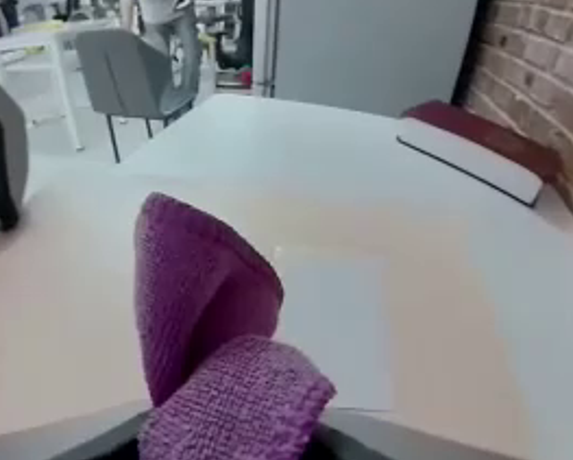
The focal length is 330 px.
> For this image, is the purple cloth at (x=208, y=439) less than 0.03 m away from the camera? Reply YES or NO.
NO.
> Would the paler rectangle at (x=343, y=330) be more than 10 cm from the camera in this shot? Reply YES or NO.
YES.
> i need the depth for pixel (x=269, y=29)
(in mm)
About 836 mm from the camera.
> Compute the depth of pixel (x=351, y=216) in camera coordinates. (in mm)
Its depth is about 340 mm.
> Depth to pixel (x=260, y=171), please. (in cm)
Looks like 39.3 cm.
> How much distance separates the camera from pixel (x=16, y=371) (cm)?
Close to 12.5 cm.
